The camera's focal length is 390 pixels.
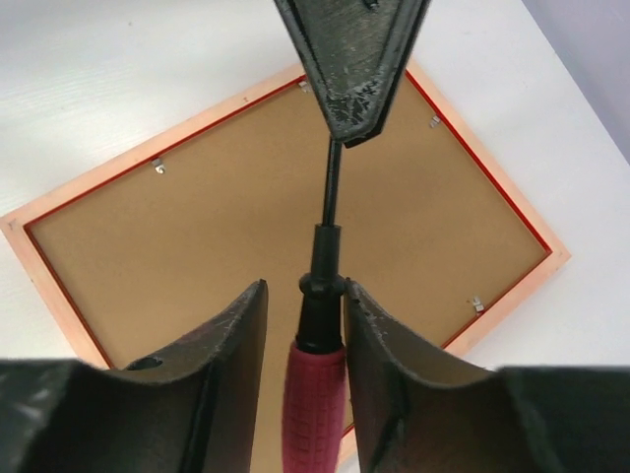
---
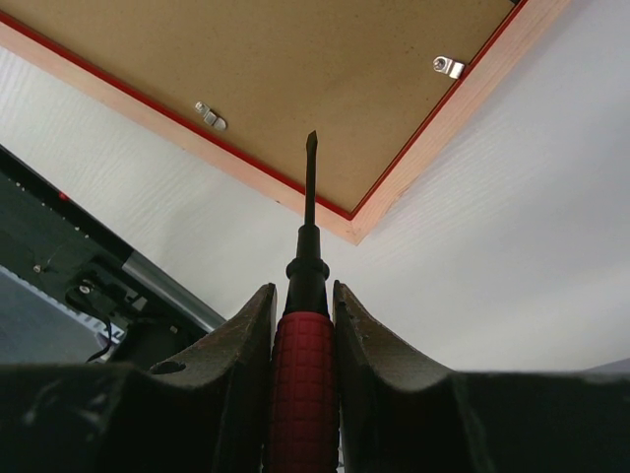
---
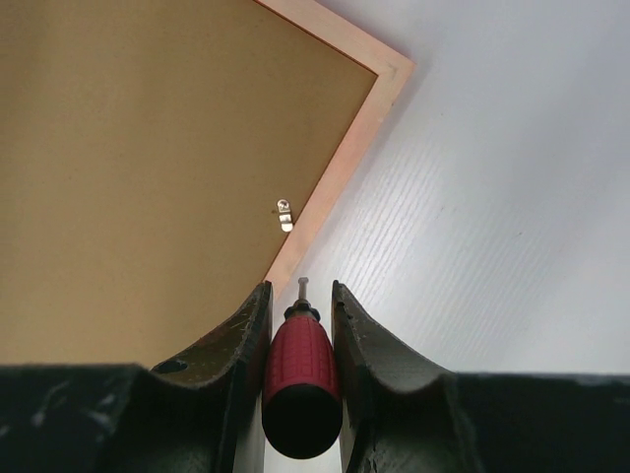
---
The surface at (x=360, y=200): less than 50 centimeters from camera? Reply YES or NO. YES
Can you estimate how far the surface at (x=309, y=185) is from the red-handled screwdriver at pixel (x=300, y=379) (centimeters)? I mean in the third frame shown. 18.5 centimeters
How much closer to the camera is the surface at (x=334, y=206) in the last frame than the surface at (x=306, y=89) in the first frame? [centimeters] 14.0 centimeters
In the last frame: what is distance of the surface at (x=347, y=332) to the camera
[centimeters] 9.9 centimeters
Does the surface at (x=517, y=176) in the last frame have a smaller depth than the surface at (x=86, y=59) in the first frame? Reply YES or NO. YES
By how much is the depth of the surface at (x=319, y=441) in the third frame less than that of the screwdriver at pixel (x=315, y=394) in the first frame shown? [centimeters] 3.1 centimeters
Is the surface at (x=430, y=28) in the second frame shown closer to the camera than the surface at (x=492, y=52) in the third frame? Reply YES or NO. YES
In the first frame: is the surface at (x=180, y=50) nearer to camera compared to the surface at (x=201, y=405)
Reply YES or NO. NO
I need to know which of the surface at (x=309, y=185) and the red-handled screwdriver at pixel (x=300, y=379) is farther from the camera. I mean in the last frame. the surface at (x=309, y=185)
